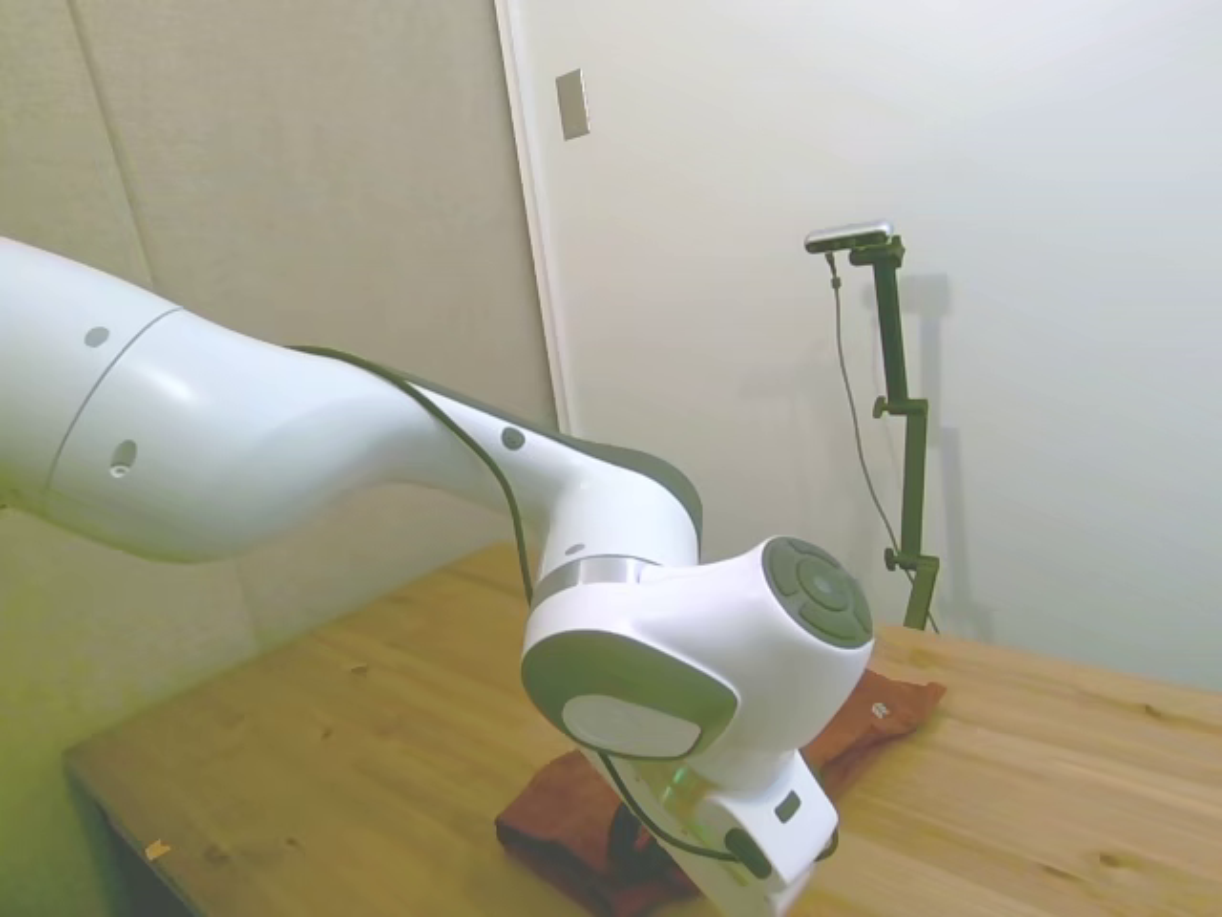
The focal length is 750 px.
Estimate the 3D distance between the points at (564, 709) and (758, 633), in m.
0.10
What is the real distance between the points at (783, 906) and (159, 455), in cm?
40.6
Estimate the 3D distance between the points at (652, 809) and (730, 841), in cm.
8.4
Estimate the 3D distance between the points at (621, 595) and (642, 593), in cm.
1.0
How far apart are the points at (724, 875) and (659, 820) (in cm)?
5.3
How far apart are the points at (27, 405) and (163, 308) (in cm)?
6.7
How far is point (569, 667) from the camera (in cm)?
35.9
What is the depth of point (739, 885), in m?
0.46
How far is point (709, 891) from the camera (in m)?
0.49
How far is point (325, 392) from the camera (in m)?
0.35
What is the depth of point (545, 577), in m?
0.40
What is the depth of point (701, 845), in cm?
47.9
